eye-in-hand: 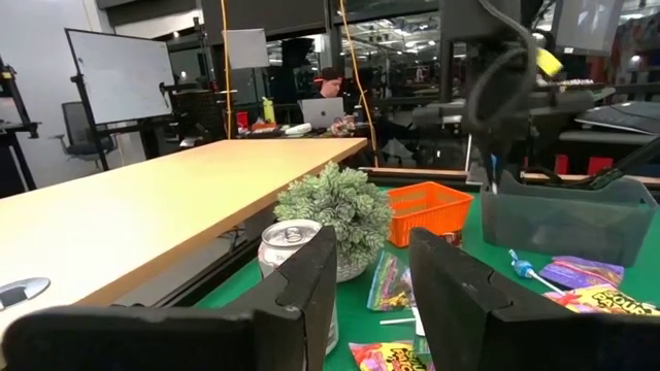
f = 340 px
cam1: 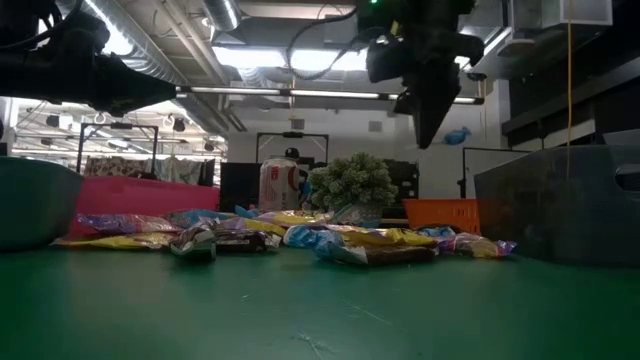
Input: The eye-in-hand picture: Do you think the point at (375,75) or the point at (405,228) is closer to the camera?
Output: the point at (405,228)
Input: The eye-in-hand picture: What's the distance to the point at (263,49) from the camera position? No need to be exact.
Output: 116 inches
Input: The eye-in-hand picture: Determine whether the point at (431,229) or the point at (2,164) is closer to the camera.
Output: the point at (431,229)
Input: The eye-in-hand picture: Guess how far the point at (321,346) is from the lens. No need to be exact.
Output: 3 inches
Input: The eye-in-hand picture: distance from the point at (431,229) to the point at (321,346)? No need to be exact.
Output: 18 inches
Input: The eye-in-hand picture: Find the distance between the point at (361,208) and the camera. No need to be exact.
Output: 15 inches
